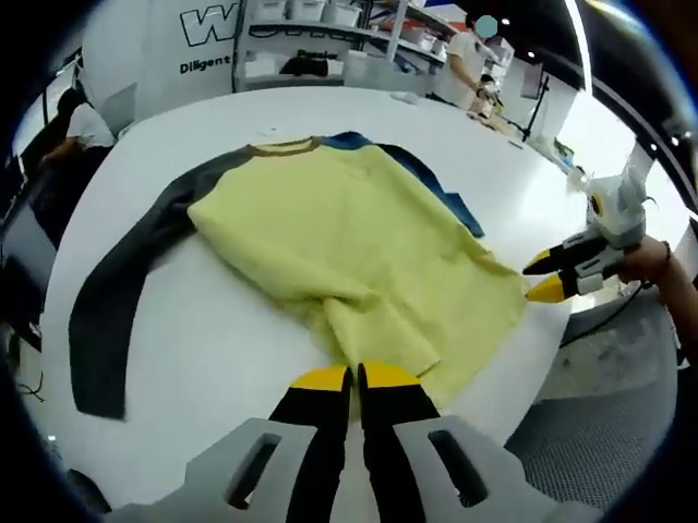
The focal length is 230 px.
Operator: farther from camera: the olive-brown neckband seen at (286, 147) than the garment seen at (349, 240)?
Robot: yes
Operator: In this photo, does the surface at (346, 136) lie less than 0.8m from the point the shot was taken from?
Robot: yes
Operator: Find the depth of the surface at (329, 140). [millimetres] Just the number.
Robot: 378
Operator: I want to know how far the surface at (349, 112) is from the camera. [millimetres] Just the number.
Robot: 558
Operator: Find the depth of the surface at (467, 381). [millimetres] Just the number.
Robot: 160
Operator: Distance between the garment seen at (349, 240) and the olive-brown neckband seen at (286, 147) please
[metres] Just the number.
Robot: 0.233
